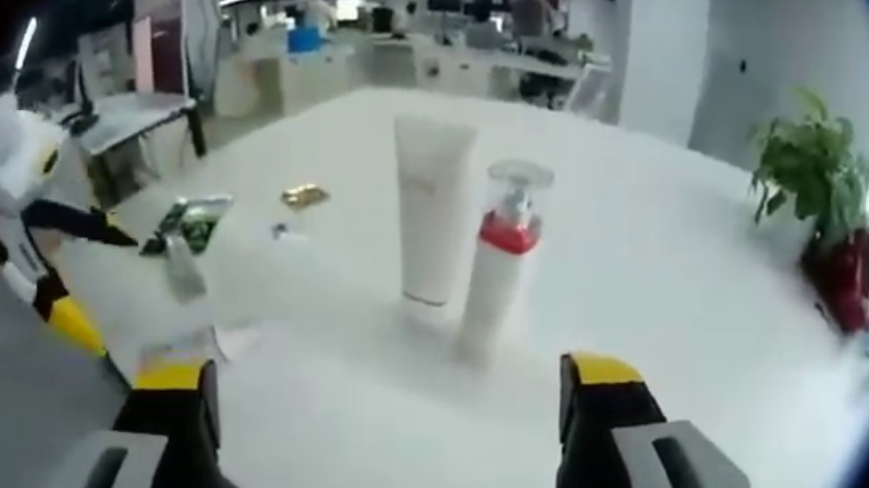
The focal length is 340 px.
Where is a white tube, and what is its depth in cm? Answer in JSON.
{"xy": [434, 149], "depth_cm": 22.2}
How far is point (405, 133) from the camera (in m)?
0.228
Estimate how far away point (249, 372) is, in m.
0.258
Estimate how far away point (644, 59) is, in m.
1.847
